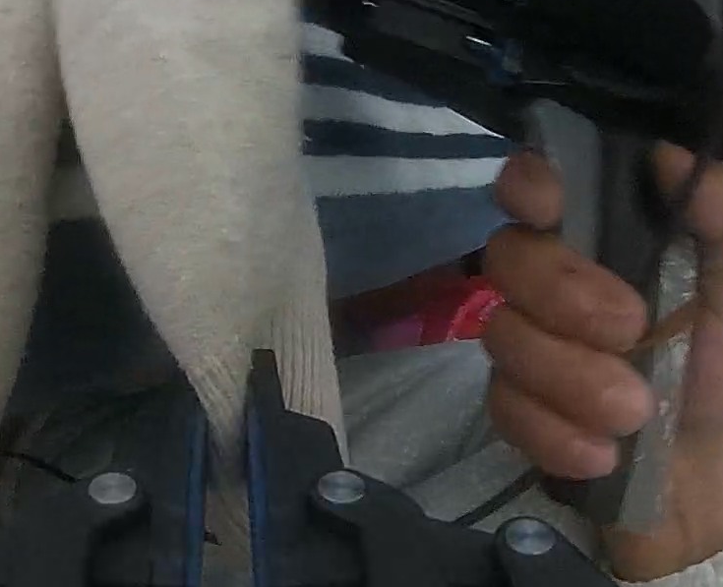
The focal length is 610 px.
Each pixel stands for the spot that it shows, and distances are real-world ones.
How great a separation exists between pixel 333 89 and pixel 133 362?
0.118 m

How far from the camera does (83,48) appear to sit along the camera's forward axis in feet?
0.341

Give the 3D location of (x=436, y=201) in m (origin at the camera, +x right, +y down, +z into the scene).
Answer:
(0.034, -0.041, 0.269)

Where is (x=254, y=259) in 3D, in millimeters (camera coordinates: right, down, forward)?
(-21, -7, 116)

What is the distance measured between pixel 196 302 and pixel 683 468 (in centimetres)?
14.9

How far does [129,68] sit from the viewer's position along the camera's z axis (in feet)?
0.341

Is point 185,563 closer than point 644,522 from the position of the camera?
Yes

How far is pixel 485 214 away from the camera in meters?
0.322

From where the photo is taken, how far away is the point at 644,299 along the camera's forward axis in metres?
0.153

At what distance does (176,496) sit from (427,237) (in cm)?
20.4

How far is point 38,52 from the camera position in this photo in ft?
0.348

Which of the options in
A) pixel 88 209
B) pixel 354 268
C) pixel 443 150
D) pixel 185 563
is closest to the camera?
pixel 185 563

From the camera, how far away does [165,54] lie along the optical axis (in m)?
0.105

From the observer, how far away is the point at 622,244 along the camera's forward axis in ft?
0.513

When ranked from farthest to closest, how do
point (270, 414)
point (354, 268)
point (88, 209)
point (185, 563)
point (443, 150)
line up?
point (443, 150)
point (354, 268)
point (88, 209)
point (270, 414)
point (185, 563)

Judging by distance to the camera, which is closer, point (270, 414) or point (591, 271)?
point (270, 414)

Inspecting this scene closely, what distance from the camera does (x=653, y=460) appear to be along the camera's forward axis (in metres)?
0.158

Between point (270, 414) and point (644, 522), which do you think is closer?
point (270, 414)

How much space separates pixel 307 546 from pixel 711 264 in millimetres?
138

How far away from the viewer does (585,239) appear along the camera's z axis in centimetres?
16.0

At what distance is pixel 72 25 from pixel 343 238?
12.9 centimetres

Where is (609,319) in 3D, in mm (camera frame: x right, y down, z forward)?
(66, 8, 150)
